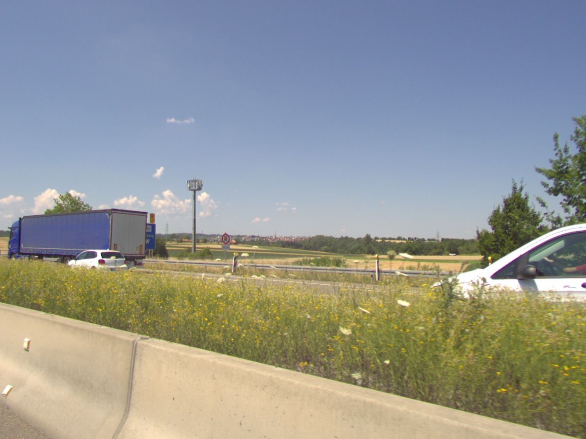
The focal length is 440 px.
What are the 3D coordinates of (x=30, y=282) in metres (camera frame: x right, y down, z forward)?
(-4.00, 0.93, 6.36)

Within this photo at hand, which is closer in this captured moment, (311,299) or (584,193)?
(311,299)

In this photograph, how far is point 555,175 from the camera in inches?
830

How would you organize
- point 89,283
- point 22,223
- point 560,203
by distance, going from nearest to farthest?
point 89,283
point 560,203
point 22,223

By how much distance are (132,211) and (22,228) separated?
14.3m

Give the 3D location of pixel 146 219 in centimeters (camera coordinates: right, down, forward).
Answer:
(-910, 0, 2647)

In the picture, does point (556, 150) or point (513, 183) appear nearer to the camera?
point (556, 150)

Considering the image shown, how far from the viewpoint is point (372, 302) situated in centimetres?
1351

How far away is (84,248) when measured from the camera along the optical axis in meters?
27.3

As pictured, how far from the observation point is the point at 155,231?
88.9 feet

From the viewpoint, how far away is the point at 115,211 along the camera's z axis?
25212 mm

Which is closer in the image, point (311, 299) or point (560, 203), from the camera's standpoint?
point (311, 299)

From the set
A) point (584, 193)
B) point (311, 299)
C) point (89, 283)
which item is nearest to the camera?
point (89, 283)

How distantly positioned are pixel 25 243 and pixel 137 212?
1452 cm

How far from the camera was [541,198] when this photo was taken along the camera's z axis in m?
20.6

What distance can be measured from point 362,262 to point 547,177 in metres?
21.6

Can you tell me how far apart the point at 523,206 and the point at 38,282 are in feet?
72.5

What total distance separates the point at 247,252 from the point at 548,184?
2240cm

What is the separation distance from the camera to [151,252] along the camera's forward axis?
26.6 metres

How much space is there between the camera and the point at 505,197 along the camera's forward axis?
22.7 meters

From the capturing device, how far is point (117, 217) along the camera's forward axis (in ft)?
82.7

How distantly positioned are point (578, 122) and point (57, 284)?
2209 cm

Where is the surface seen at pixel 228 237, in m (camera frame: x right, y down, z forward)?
(-4.66, 1.31, 31.12)
